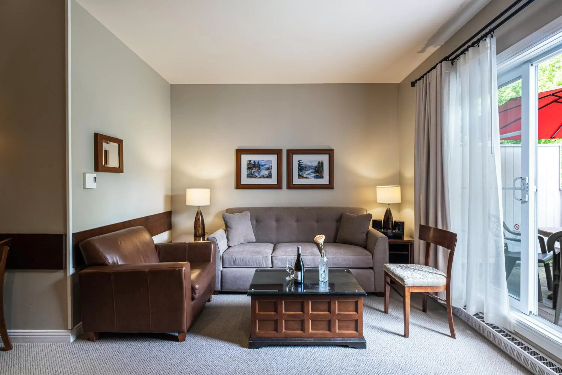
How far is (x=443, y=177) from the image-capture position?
2.81 meters

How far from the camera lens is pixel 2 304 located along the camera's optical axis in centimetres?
213

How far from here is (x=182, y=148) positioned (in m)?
4.32

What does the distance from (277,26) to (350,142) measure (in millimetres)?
2080

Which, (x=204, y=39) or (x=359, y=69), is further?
(x=359, y=69)

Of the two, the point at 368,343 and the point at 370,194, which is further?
the point at 370,194

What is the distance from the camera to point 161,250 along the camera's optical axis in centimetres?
307

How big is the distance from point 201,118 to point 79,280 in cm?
276

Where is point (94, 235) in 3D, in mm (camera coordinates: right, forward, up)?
(-1693, 2559, -438)

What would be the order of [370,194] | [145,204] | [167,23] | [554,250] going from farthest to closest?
[370,194]
[145,204]
[167,23]
[554,250]

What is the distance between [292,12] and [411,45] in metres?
1.45

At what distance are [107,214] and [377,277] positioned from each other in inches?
116

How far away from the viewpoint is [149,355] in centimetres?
214

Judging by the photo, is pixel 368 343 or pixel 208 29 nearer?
pixel 368 343

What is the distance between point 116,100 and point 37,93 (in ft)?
2.24

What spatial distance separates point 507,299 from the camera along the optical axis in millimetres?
2178

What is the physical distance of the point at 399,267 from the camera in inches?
103

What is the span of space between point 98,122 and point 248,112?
2118 mm

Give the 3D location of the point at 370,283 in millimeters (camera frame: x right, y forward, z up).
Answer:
(1028, 3242, -1108)

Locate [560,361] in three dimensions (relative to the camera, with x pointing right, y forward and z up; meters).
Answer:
(1.80, 1.82, -1.12)

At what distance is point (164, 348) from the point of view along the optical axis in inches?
87.5

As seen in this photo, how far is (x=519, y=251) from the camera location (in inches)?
89.7

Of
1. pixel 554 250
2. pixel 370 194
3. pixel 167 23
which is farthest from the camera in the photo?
pixel 370 194
